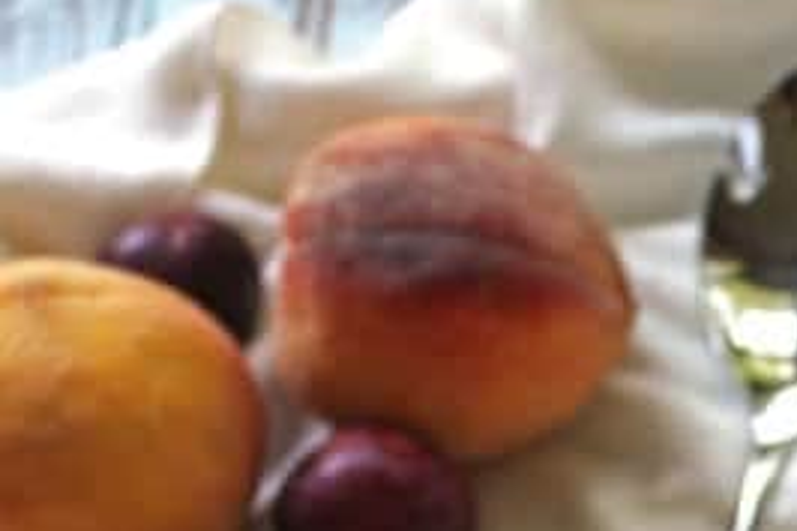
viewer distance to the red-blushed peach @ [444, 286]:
30.8 in.
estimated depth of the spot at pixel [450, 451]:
31.4 in.
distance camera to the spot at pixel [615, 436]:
32.1 in.
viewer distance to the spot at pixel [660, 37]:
33.9 in.
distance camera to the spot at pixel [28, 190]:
32.4 in.
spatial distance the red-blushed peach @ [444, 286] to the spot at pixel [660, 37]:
4.1 in.
